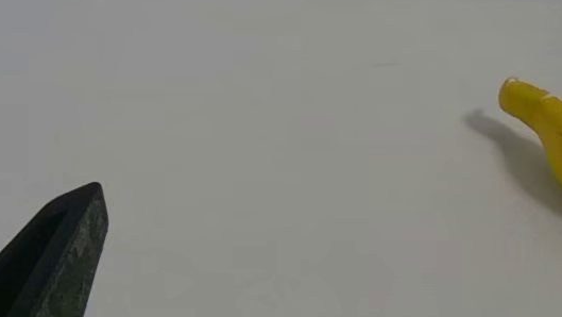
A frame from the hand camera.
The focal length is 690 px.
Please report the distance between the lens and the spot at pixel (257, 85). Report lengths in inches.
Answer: 12.2 in.
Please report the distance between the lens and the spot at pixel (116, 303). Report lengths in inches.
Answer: 8.7 in.
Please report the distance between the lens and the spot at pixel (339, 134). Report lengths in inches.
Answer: 11.0 in.
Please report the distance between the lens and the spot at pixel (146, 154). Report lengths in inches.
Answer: 10.9 in.
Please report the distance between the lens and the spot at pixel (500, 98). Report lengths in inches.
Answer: 10.5 in.
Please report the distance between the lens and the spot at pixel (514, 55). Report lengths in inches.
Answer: 12.4 in.
